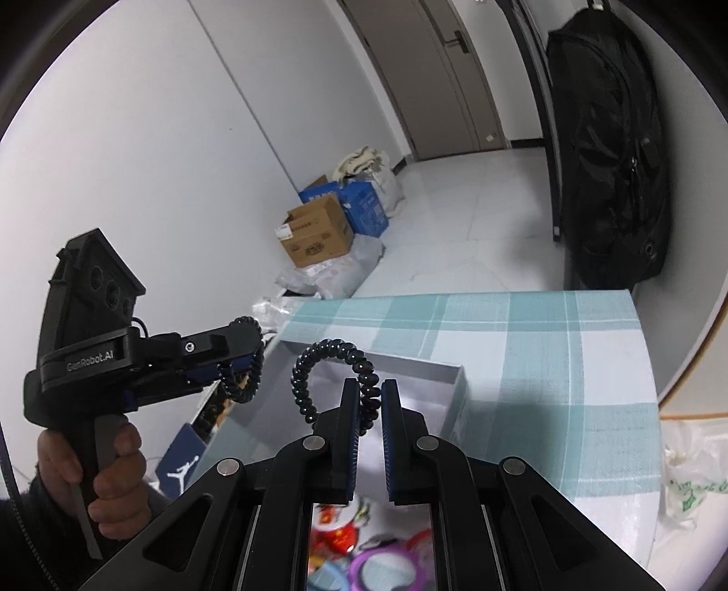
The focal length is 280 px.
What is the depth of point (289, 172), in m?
1.224
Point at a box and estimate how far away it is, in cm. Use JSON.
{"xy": [317, 232], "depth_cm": 108.3}
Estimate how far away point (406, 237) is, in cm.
131.6
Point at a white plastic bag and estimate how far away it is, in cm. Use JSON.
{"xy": [337, 277], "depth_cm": 107.5}
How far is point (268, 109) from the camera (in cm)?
104.2
